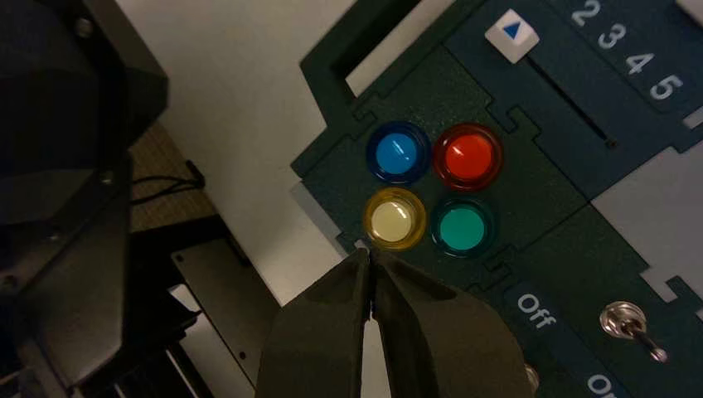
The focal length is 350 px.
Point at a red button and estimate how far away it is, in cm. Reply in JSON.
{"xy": [467, 156], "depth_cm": 16.3}
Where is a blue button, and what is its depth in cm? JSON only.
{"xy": [399, 153], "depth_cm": 17.3}
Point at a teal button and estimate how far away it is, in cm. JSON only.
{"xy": [460, 228], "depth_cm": 16.6}
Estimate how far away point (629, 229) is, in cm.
15.3
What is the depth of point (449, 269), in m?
0.177
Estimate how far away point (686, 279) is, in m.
0.149
